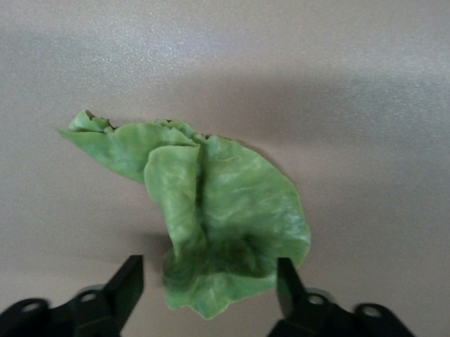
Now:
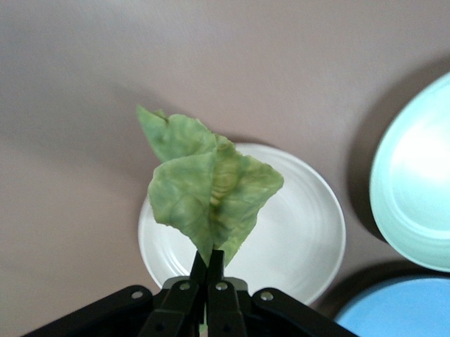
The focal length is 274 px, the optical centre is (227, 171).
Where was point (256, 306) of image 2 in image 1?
on the gripper
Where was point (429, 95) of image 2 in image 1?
out of view
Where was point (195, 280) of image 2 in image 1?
on the gripper
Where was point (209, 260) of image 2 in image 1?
on the gripper
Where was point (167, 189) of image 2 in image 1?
moved
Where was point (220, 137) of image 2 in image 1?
moved
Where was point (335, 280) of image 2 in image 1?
out of view
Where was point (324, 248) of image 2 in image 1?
out of view
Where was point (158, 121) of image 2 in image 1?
moved
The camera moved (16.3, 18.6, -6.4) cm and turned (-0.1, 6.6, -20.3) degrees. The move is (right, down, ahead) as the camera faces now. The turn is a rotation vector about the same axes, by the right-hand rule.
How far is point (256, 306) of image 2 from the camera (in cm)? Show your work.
Same point in image 1: it moves with the camera, so can't triangulate
Depth ~ 10.6 cm
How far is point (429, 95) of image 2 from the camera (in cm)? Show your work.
Same point in image 1: out of view, so can't triangulate
Depth ~ 22.0 cm
